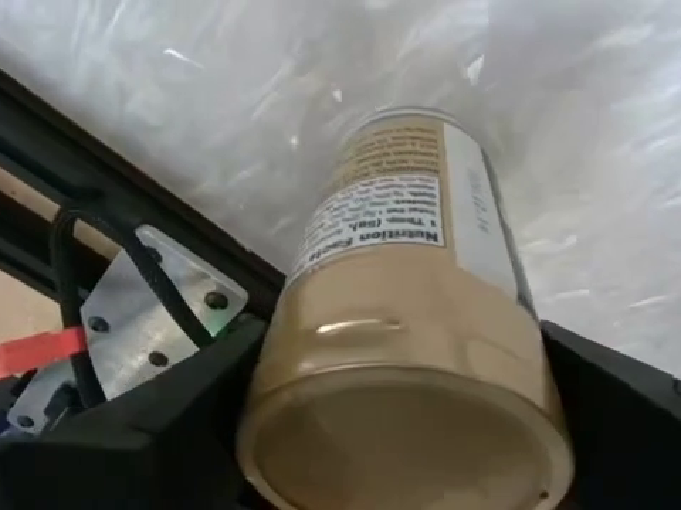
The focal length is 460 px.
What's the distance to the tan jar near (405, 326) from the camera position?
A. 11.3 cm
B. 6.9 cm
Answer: B
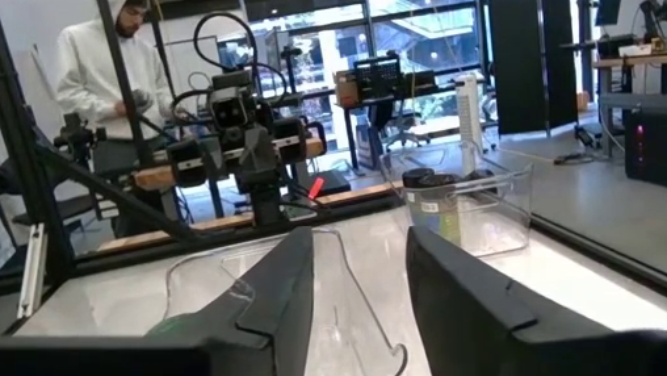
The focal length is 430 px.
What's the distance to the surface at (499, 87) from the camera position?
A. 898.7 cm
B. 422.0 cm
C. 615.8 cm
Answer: B
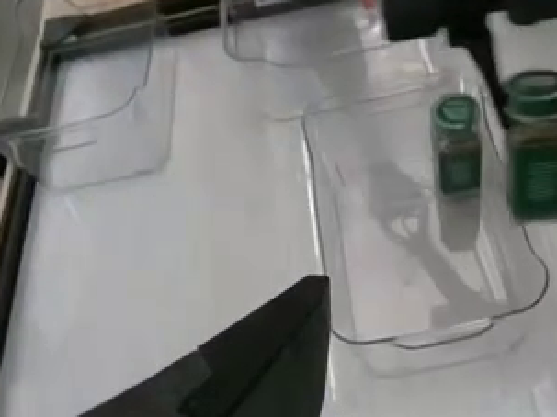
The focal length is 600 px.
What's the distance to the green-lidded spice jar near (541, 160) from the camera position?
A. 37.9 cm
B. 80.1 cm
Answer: A
